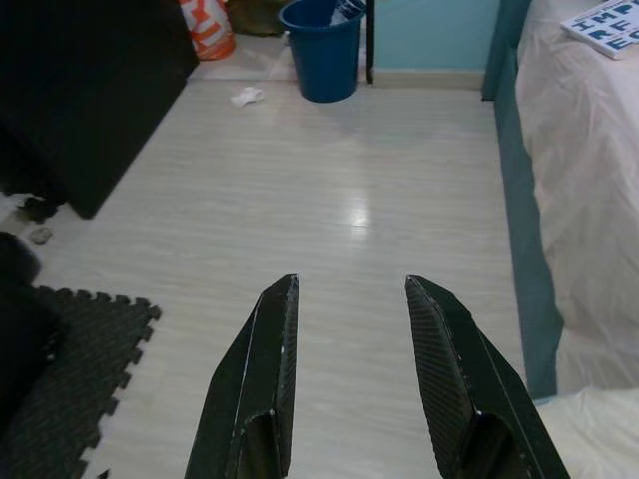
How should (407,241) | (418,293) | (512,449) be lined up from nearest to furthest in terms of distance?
(512,449), (418,293), (407,241)

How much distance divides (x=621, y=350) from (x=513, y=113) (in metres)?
0.767

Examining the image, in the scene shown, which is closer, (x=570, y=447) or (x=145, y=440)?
(x=570, y=447)

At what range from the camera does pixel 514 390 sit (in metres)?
0.071

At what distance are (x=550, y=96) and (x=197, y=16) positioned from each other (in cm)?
135.5

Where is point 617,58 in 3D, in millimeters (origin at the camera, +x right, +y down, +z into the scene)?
(491, -296, 685)

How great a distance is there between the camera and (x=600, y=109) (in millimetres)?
638

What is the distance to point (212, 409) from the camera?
0.068 meters

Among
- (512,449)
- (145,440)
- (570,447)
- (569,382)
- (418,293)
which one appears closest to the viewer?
(512,449)

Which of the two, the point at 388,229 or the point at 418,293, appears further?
the point at 388,229

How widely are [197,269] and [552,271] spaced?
2.532 ft

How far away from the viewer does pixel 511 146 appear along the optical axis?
1089 millimetres

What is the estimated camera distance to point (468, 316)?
0.085 m

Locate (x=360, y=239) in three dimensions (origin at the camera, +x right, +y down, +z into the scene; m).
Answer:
(0.104, 0.004, 1.047)

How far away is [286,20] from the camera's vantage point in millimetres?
1369

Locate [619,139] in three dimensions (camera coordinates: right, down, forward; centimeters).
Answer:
(41.4, -13.6, 57.2)

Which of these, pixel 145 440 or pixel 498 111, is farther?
pixel 498 111

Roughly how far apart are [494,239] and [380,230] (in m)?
0.277

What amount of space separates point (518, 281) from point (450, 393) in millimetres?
926

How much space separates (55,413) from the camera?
2.702 feet

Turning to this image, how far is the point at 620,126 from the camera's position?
1.908ft

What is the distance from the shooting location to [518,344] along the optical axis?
83.9 centimetres

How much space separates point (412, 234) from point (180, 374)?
2.060ft
